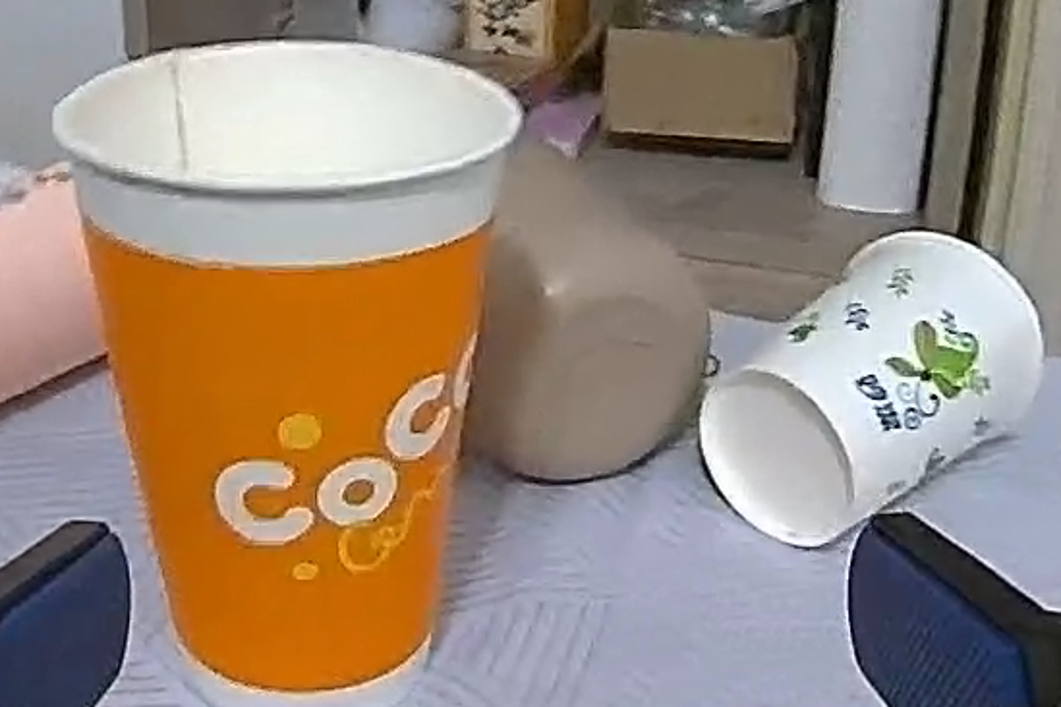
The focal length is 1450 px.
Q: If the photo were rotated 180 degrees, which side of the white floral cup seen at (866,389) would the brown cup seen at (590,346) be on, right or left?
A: Right
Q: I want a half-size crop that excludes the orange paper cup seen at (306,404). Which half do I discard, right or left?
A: Left
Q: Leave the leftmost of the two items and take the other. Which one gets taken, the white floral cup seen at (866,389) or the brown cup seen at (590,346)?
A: The white floral cup
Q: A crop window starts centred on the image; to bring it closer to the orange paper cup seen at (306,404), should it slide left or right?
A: Left
